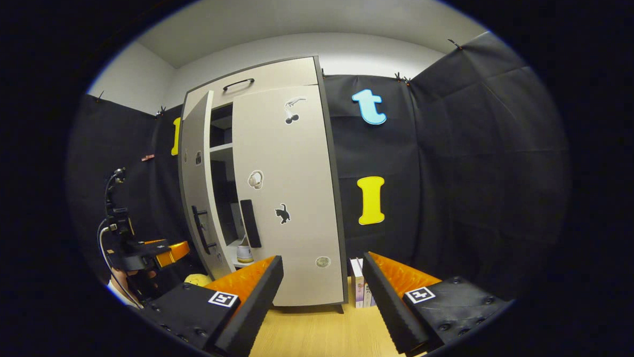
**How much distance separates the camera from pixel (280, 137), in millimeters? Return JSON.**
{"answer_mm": 439}

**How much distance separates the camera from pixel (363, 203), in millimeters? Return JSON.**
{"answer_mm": 1001}

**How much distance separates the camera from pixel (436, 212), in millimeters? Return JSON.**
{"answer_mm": 867}

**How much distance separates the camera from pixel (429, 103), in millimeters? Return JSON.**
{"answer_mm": 809}

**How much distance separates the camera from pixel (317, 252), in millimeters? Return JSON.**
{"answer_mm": 438}

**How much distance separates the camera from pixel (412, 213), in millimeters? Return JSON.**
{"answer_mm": 1002}

